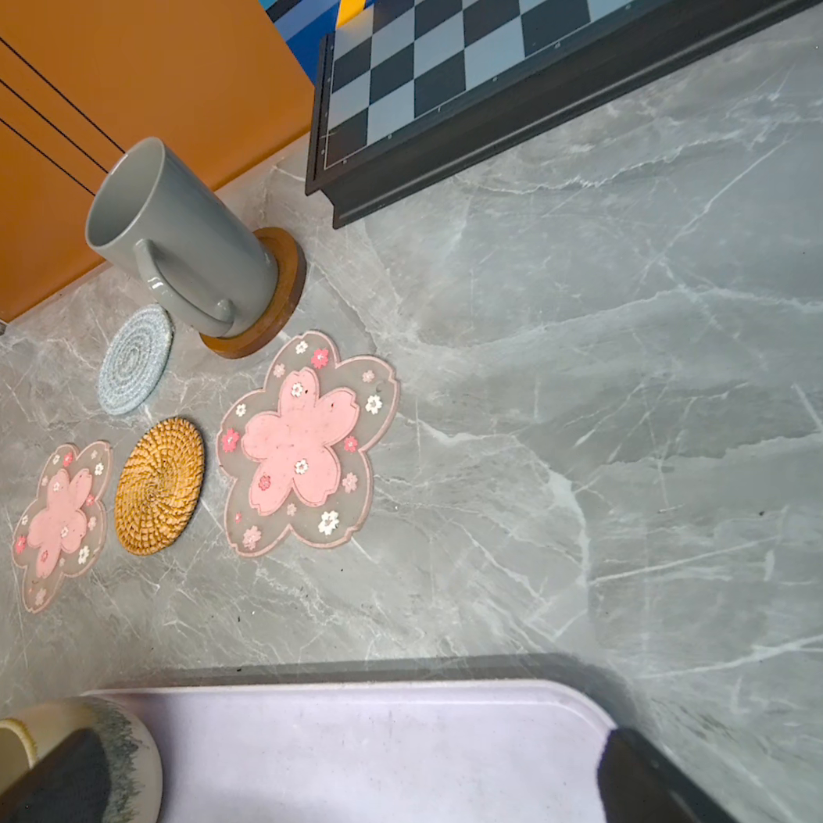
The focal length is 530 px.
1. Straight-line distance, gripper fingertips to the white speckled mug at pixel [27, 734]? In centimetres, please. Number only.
26.1
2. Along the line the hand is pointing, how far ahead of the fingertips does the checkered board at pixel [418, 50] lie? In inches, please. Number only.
14.9
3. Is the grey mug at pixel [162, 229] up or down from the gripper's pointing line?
up
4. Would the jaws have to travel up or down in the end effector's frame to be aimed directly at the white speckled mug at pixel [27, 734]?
down
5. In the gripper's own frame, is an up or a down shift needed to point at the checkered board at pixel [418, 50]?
up
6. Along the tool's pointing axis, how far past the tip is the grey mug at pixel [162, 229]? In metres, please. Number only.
0.294
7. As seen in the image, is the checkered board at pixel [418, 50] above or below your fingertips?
Above.
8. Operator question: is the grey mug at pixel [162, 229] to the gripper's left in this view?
Yes.
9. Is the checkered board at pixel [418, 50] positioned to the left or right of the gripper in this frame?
right
